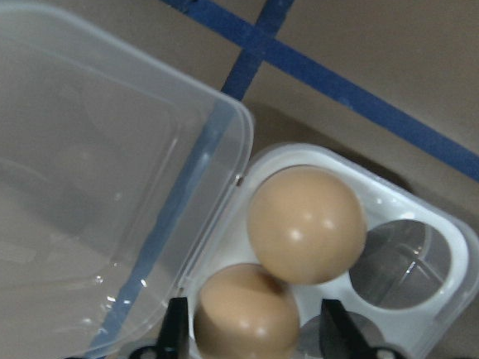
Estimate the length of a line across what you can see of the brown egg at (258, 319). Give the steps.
True size ≈ 4.0 cm
Edges: (196, 340), (296, 307)
Size in pixels = √((296 − 196)² + (340 − 307)²) = 105 px
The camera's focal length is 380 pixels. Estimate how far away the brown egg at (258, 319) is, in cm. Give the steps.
Depth = focal length × true size / size in pixels = 380 × 4.0 / 105 = 14.5 cm
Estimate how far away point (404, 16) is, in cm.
15.7
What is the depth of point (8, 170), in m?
0.16
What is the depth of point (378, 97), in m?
0.17
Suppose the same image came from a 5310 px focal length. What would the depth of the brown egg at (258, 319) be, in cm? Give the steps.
Depth = focal length × true size / size in pixels = 5310 × 4.0 / 105 = 202.3 cm
